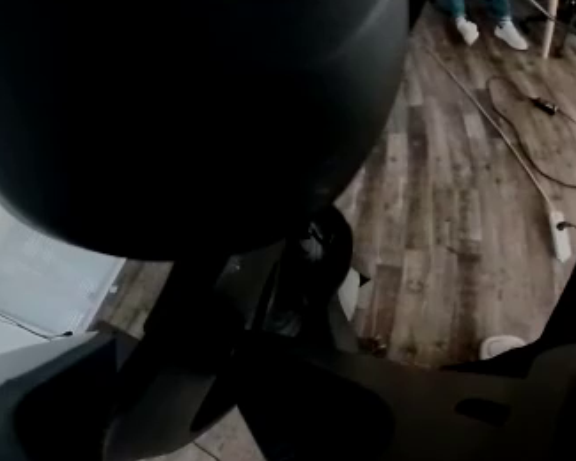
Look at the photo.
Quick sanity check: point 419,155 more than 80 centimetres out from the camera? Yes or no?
yes
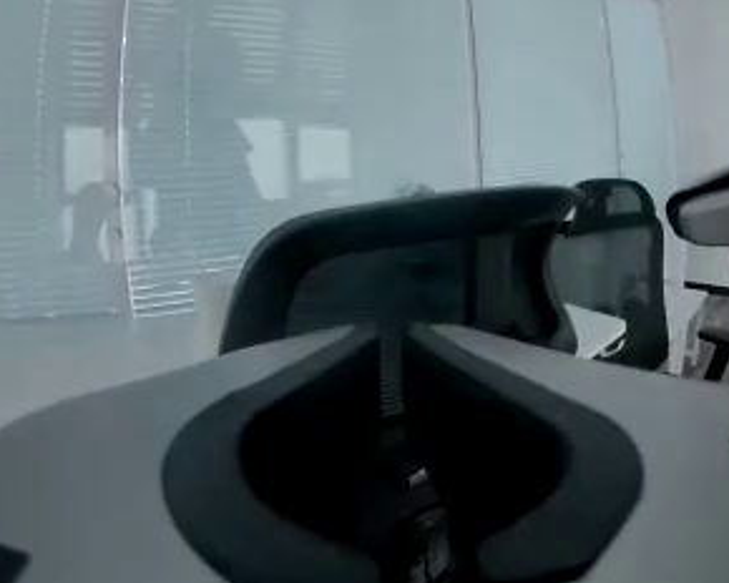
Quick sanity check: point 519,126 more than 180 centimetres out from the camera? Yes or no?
no
